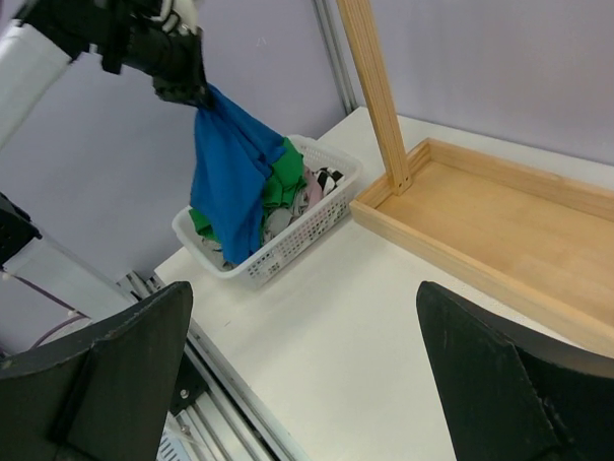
(1) For point [332, 339] and point [22, 405], whose distance to the camera is larger?
Solution: Point [332, 339].
(2) From where this photo was taken, how far away is point [192, 124]?
Solution: Approx. 0.885 metres.
(3) Where along the depth axis is point [268, 116], counting from the camera?
Solution: Approx. 1.002 metres.
(4) Depth of point [572, 252] from the viewer?
Solution: Approx. 0.603 metres.
(5) Tell me how far into the scene point [189, 15] sits, measured from the camera.
Solution: Approx. 0.530 metres.
(6) Distance from point [450, 188] to point [332, 339]?
Solution: Approx. 0.382 metres.
(7) How far does point [450, 188] lie from the point of view of this shot?
Solution: Approx. 0.783 metres.
